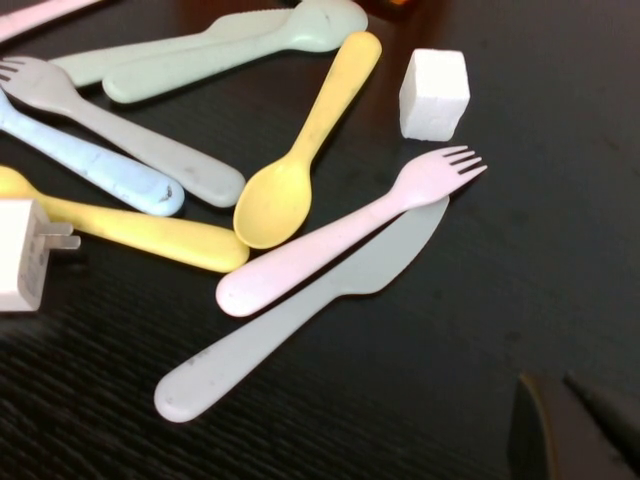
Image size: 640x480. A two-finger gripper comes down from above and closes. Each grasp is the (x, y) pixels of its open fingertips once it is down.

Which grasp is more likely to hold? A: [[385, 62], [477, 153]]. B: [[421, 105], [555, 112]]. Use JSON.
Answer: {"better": "A", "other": "finger_hits_object"}

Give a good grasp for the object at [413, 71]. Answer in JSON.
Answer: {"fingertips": [[382, 105], [473, 109]]}

